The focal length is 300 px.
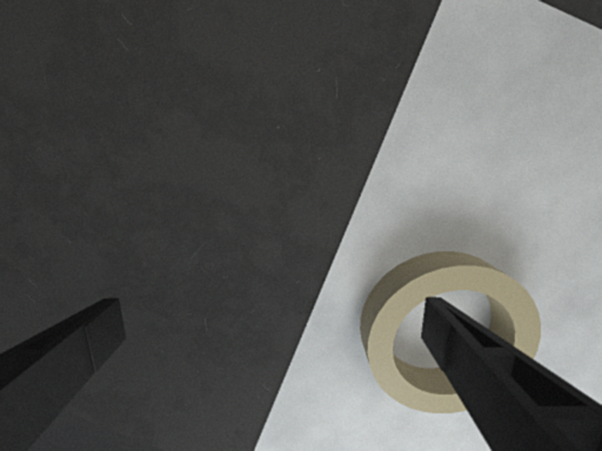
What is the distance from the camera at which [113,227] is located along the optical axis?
0.618 ft

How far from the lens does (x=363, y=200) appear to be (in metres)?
0.184

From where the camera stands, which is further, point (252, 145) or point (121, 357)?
point (121, 357)

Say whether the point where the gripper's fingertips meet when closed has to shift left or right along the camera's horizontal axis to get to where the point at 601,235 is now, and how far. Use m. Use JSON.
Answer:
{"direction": "right", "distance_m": 0.204}

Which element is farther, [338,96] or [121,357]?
[121,357]

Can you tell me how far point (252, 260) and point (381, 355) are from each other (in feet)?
0.334

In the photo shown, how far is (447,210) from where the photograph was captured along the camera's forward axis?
0.612ft

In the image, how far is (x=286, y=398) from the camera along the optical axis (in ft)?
0.735

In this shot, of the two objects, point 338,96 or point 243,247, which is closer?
point 338,96

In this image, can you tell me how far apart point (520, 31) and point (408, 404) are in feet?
0.760

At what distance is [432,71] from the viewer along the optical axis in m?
0.165

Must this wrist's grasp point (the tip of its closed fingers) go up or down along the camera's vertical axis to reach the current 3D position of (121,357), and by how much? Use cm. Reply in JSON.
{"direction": "down", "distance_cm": 6.3}

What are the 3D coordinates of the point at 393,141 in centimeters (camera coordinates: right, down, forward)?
(5.4, -5.0, 17.5)

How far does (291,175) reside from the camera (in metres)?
0.181

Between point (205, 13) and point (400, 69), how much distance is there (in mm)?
110

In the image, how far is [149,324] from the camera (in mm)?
207

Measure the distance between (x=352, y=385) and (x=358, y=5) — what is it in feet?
0.805

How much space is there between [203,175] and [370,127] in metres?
0.104

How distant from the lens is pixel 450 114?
17.1cm

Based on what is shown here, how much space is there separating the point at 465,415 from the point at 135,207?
283 mm

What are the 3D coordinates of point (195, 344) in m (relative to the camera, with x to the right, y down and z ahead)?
(-0.075, 0.085, 0.212)

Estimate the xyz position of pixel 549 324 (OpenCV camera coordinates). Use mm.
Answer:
(175, 70, 209)

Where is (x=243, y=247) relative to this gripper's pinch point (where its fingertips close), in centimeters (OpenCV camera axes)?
(-2.7, -1.9, 8.7)

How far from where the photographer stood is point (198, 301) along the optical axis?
203 mm

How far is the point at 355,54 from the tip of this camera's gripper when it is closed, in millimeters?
145
